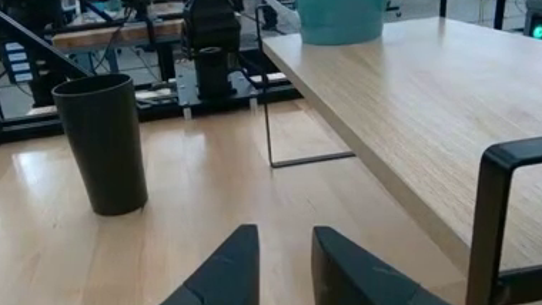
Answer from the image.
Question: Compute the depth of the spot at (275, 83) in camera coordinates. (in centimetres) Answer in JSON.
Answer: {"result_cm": 77.6}

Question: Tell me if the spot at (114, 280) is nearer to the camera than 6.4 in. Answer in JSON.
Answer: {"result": false}

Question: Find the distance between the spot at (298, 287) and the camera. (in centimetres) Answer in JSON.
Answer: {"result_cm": 34.4}

